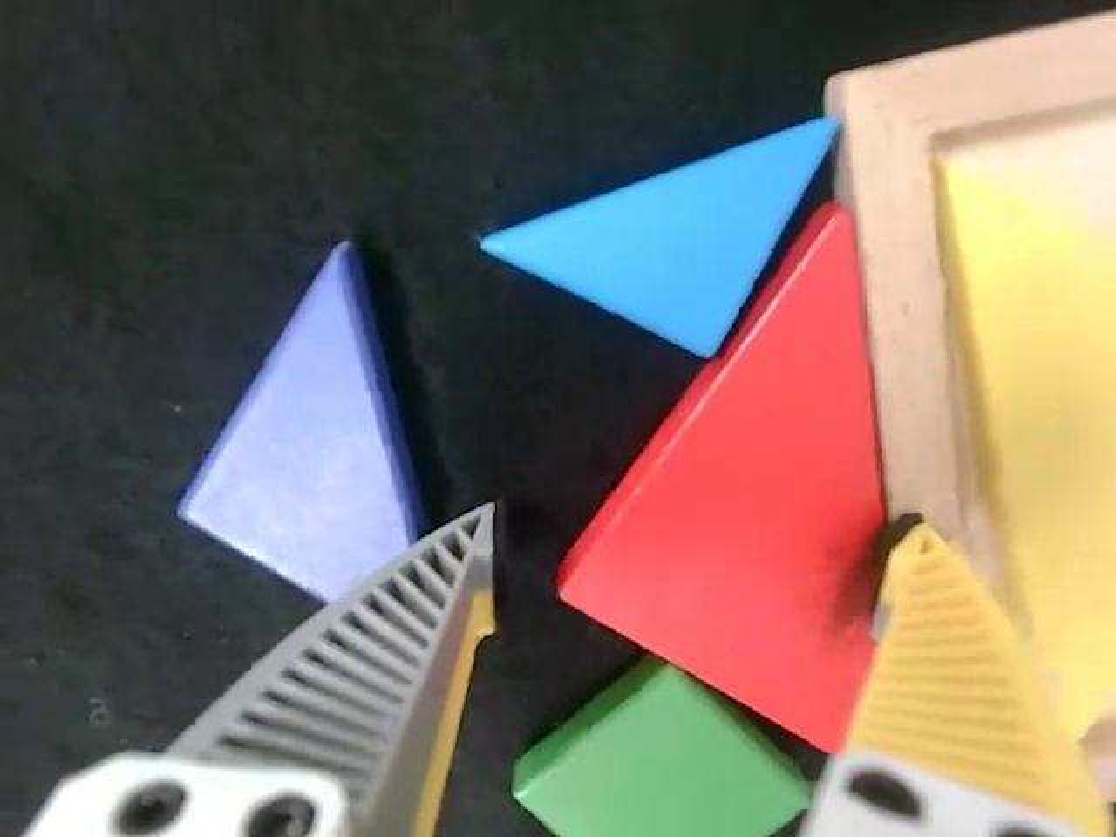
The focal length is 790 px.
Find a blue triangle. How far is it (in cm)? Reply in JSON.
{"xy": [668, 251], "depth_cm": 10.2}
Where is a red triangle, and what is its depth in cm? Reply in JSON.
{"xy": [722, 557], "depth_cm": 11.5}
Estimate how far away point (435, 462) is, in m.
0.12
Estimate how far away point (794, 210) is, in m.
0.10
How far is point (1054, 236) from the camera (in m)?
0.10
